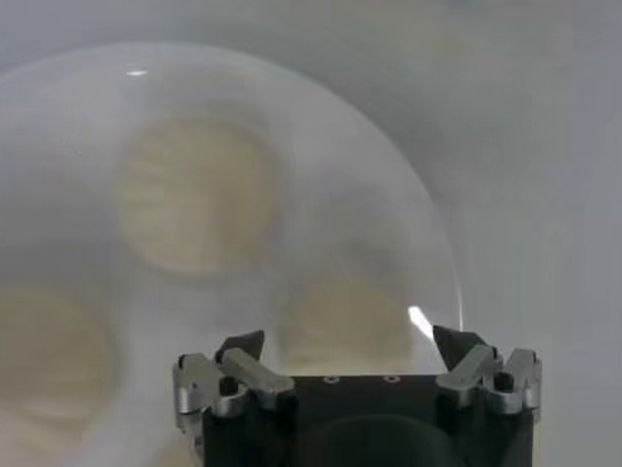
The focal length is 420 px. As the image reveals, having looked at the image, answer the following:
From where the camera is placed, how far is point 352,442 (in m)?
0.126

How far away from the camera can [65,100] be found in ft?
0.655

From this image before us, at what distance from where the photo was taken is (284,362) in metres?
0.241

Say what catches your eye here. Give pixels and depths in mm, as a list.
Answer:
- baozi [347,317]: 251 mm

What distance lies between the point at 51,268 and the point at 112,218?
0.118 ft

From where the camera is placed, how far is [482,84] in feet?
0.946

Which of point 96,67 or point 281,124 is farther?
point 281,124

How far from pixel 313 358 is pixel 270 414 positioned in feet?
0.335

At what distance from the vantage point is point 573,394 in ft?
1.013

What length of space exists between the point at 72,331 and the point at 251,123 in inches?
5.42

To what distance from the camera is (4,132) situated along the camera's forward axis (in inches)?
7.64

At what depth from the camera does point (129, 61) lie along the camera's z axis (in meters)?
0.203

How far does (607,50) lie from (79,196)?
15.39 inches

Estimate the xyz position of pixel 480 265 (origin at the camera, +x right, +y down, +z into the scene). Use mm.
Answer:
(119, 23, 285)

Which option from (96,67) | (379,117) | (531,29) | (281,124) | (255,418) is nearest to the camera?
(255,418)

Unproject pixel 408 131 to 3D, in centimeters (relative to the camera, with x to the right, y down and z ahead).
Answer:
(6.4, -6.6, 27.1)

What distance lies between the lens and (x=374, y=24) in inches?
10.44

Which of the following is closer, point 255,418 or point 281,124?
point 255,418
